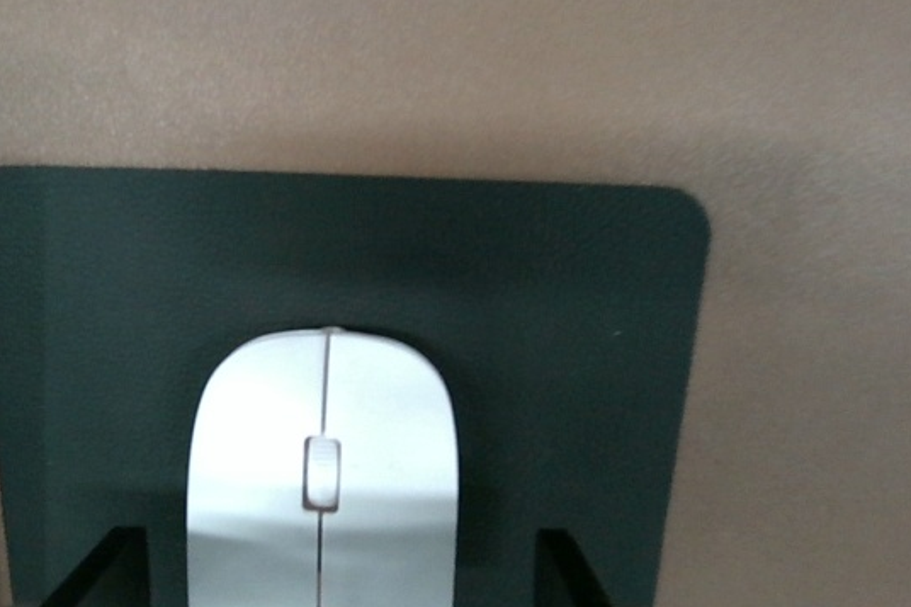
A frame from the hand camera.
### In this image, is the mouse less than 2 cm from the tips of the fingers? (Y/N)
N

